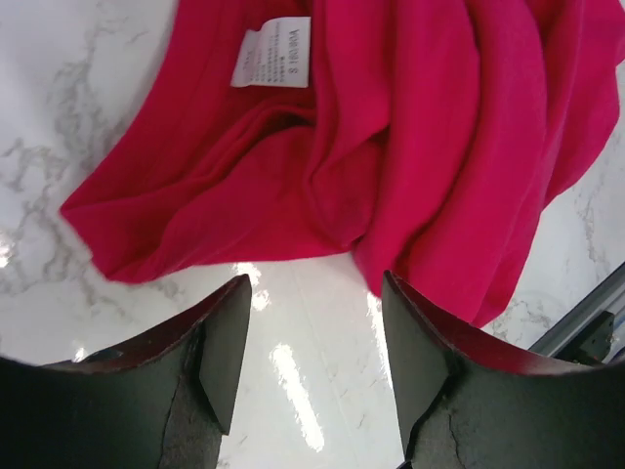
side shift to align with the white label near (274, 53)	left 1.5 cm
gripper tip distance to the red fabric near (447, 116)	8.1 cm
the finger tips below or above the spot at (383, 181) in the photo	below
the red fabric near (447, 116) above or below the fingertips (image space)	above
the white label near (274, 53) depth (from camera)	14.5 cm
